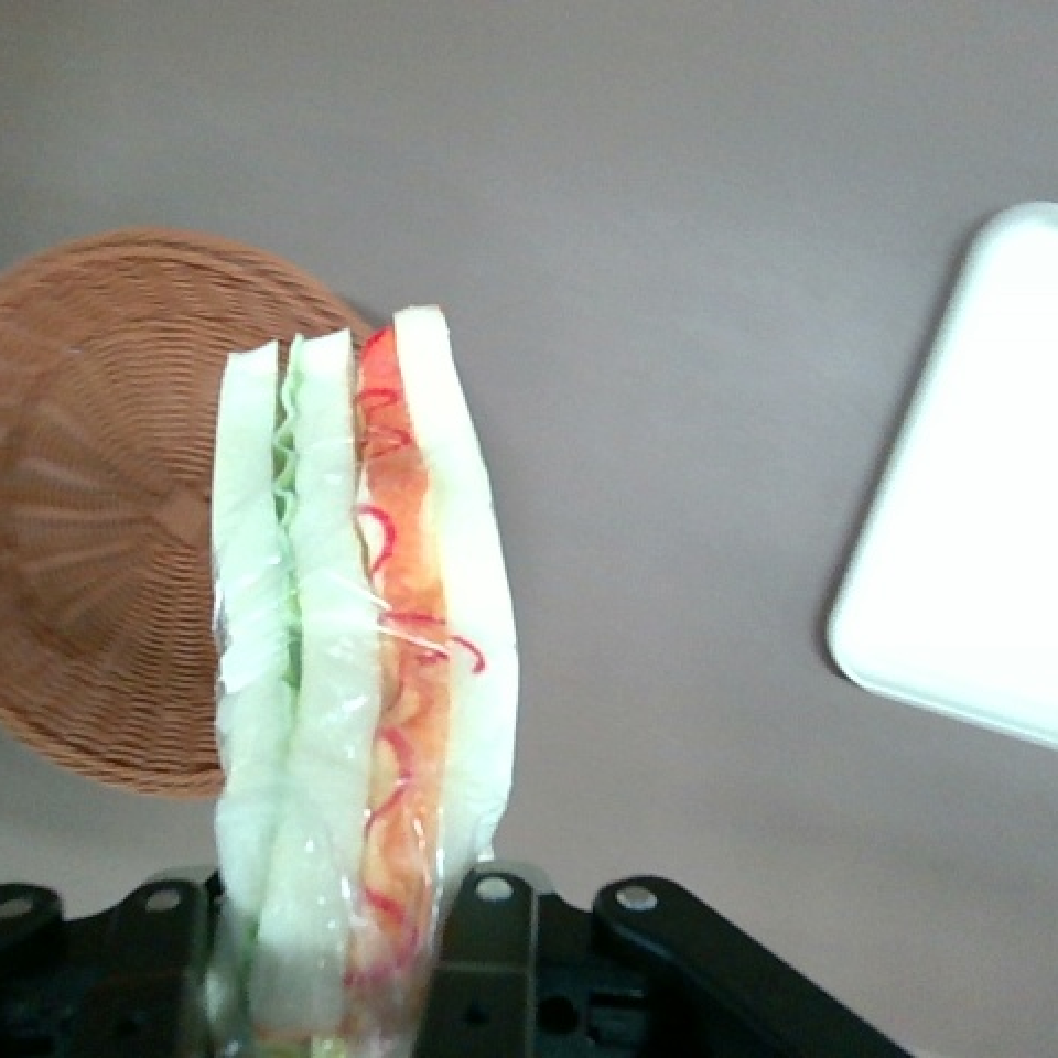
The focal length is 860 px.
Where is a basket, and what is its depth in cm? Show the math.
Position in the image: (56, 530)
Edges: (15, 734), (178, 231)
Span in pixels = √((178 - 15)² + (734 - 231)²) = 529 px
Physical span ≈ 27.8 cm
Distance from the camera = focal length × physical span / span in pixels = 860 × 27.8 / 529 = 45.2 cm
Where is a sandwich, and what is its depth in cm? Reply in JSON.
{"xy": [355, 660], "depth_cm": 12.4}
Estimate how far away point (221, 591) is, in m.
0.13
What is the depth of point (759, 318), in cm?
45.5
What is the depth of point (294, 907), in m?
0.11
